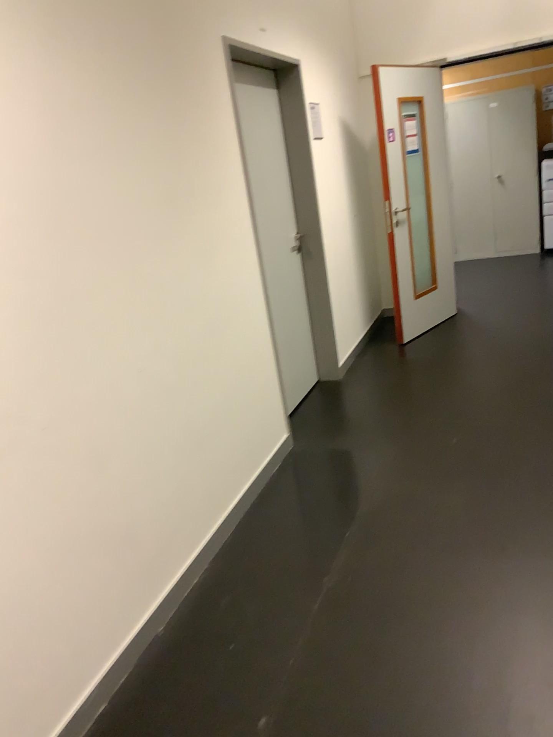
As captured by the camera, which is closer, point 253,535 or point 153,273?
point 153,273

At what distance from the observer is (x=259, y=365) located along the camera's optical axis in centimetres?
308

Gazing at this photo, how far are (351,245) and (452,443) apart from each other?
2.17 meters

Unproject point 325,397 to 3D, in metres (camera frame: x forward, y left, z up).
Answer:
(3.99, -0.33, -0.24)

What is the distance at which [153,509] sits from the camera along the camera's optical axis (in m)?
2.12

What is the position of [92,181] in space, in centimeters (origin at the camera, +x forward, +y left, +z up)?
(187, 56, 55)

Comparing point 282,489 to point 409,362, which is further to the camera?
point 409,362

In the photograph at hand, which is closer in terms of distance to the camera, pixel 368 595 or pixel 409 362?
pixel 368 595

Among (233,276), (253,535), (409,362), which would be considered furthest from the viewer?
(409,362)

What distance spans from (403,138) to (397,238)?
2.47 feet

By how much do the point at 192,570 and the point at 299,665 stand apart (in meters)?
0.63

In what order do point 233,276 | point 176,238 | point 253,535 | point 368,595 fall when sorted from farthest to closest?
point 233,276 > point 253,535 > point 176,238 > point 368,595

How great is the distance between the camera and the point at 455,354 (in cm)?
439

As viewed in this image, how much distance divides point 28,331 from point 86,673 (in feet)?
3.31

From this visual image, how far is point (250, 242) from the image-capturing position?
9.84 ft

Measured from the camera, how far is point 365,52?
488cm

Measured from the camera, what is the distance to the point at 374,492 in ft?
8.93

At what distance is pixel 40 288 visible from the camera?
5.42 feet

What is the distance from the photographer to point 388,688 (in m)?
1.70

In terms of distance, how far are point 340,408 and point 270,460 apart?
2.62 ft

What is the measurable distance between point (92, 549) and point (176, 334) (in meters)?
0.84

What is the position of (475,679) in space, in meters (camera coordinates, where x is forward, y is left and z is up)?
(1.69, -0.55, -0.88)

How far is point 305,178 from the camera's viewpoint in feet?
12.8
